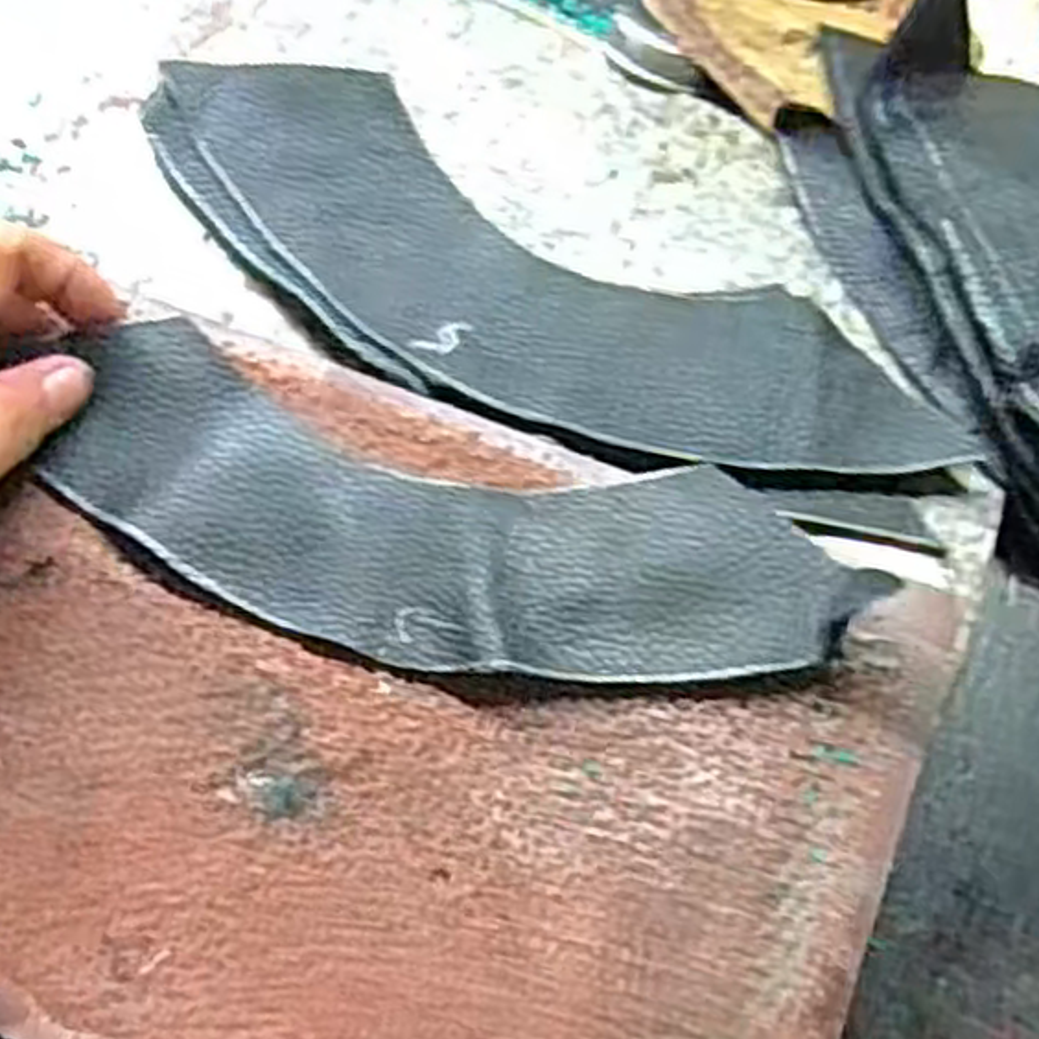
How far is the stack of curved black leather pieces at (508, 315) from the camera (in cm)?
36.6
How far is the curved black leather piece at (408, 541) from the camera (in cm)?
32.2
